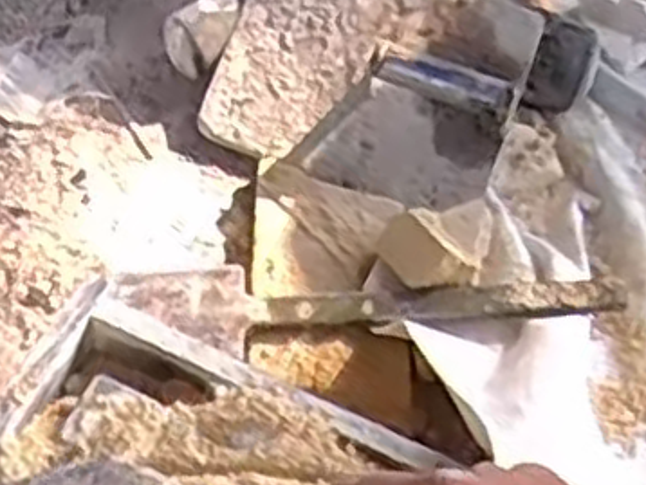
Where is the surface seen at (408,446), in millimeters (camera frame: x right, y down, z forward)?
(40, 94, 546)

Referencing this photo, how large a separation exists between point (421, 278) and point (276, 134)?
16.4cm

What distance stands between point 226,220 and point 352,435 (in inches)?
10.09

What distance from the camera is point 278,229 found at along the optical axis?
0.74 metres

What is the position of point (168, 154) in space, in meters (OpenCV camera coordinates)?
(-0.110, -0.063, 0.798)

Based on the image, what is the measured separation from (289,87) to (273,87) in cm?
1.2

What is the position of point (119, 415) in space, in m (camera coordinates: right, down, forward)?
(-0.095, 0.081, 0.538)

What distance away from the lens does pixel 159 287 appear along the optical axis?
711 millimetres

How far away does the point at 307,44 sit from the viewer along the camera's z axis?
31.40 inches

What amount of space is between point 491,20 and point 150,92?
0.830 feet

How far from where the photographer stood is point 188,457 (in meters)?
0.54

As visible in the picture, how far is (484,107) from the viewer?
0.74 metres

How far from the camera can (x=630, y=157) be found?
0.85 metres

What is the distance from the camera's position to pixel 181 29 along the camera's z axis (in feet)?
2.61

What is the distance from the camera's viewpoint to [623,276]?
0.78 m

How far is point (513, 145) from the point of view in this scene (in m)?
0.81
